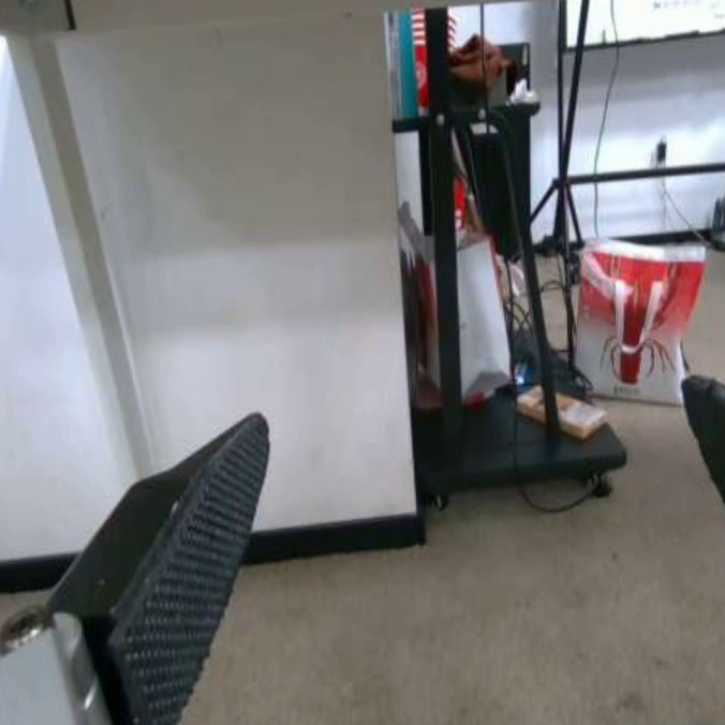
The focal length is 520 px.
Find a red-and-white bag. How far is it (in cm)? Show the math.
Pixel: (638, 296)
Endpoints: (579, 318), (685, 324)
Apparent span = √((685 - 579)² + (324 - 318)²) = 106 px
True span ≈ 25.2 cm
Depth = focal length × true span / apparent span = 520 × 25.2 / 106 = 123.6 cm
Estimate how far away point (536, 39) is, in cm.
255.9
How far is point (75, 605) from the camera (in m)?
0.071
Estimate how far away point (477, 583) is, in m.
0.864
